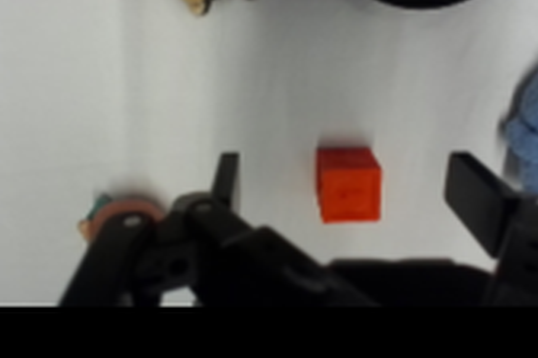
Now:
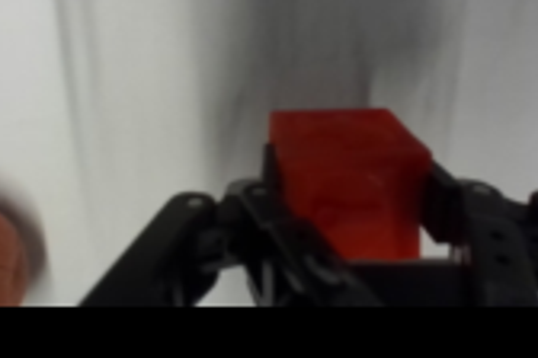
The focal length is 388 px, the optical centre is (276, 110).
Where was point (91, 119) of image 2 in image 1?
[214, 157]
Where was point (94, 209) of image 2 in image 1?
hidden
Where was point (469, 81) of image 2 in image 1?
[436, 152]
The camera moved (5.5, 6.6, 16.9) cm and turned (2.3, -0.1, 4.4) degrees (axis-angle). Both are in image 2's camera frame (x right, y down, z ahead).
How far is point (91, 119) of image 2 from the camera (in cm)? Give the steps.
Match in image 1: (214, 157)
Lens distortion: small
Without the rotation = (214, 157) rotated by (-2.3, 0.1, -4.4) degrees = (219, 177)
Disparity in x = 219 - 91 = 128 px
Pixels from centre = 219 - 276 = -57 px
Depth = (focal length · move right - pixels from centre · move ahead) / disparity = (388 · 5.5 - (-57) · 16.9) / 128 = (2134 - (-963.3)) / 128 = 3097.3 / 128 = 24.2 cm
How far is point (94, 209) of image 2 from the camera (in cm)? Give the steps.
Match in image 1: hidden, so can't triangulate
Estimated depth ≈ 26.0 cm
